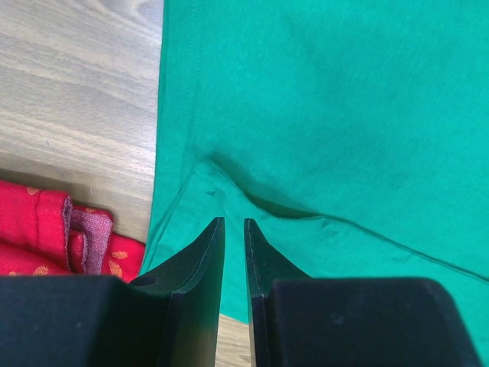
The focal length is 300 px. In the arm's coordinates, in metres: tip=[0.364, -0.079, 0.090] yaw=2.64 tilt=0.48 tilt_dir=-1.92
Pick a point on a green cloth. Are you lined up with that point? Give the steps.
Green cloth: at (328, 121)
Going straight down, the gripper lands at: (245, 173)
Gap right in the picture ≈ 0.055 m
Gap up in the picture ≈ 0.038 m
Picture right, in the arm's axes = (cos(yaw), sin(yaw)) = (cos(2.64), sin(2.64)) = (-0.877, 0.481)
Picture up, in the arm's axes = (-sin(yaw), cos(yaw)) = (-0.481, -0.877)
Move = gap right * picture right + gap up * picture up = 0.055 * (-0.877, 0.481) + 0.038 * (-0.481, -0.877) = (-0.067, -0.007) m
New position = tip + move = (0.364, -0.079) + (-0.067, -0.007) = (0.297, -0.086) m
Distance to move = sqrt((-0.067)^2 + (-0.007)^2) = 0.067 m
Lined up (within 0.02 m)? 0.067 >= 0.02, so no
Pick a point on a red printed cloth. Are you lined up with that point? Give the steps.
Red printed cloth: at (51, 236)
Going straight down, the gripper lands at: (245, 173)
Gap right in the picture ≈ -0.141 m
Gap up in the picture ≈ -0.042 m
Picture right, in the arm's axes = (cos(yaw), sin(yaw)) = (cos(2.64), sin(2.64)) = (-0.877, 0.481)
Picture up, in the arm's axes = (-sin(yaw), cos(yaw)) = (-0.481, -0.877)
Move = gap right * picture right + gap up * picture up = -0.141 * (-0.877, 0.481) + (-0.042) * (-0.481, -0.877) = (0.144, -0.031) m
New position = tip + move = (0.364, -0.079) + (0.144, -0.031) = (0.508, -0.110) m
Distance to move = sqrt(0.144^2 + (-0.031)^2) = 0.147 m
Lined up (within 0.02 m)? 0.147 >= 0.02, so no
